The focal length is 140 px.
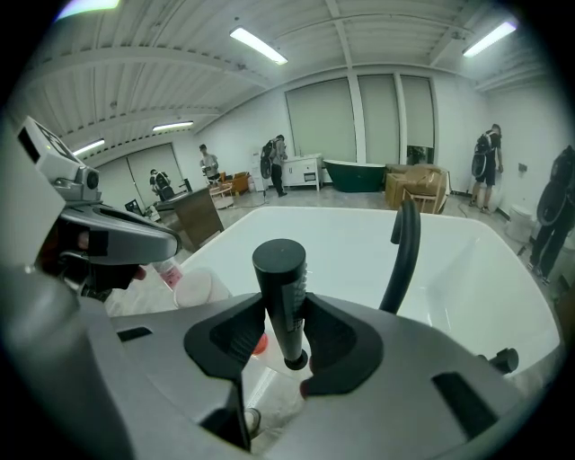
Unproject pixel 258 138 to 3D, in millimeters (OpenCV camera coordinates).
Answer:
(-838, -2593, 3482)

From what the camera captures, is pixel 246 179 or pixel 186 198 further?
pixel 246 179

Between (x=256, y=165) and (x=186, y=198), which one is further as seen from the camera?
(x=256, y=165)

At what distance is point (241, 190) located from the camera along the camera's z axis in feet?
13.539

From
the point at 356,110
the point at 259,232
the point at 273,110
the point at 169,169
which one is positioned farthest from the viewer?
the point at 169,169

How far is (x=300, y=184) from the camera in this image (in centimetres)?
318.0

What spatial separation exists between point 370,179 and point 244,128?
372.6 centimetres

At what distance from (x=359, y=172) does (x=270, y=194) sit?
85.40 inches

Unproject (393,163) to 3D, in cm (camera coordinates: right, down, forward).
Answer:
(240.6, -148.0, 245.1)

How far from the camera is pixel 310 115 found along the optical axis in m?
2.684

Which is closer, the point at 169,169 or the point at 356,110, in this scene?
the point at 356,110

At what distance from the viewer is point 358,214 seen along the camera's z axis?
677 millimetres

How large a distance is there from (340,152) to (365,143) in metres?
0.623

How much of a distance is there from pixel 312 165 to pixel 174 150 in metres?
5.275

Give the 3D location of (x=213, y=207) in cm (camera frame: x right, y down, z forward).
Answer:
(-94.3, -26.9, 160.1)

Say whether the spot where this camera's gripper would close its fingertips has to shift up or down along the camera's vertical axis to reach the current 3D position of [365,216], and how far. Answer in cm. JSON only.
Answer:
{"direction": "up", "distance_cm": 11.2}

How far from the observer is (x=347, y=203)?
2.214 metres

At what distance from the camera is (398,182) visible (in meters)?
1.471

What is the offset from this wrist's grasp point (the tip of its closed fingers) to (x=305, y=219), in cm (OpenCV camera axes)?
(11.9, -10.4, 70.1)

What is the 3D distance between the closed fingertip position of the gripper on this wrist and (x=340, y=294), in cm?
66.2

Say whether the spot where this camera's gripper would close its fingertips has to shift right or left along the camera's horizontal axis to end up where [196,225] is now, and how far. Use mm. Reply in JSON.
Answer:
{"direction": "left", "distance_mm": 1046}

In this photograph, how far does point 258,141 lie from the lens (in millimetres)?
3527

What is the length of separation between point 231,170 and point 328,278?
16.506 feet

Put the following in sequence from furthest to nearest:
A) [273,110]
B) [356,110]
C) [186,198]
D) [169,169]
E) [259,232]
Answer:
[169,169]
[273,110]
[356,110]
[186,198]
[259,232]

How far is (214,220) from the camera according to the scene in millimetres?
1649

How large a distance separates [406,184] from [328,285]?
5.763 feet

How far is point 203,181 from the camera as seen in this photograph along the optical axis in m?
5.068
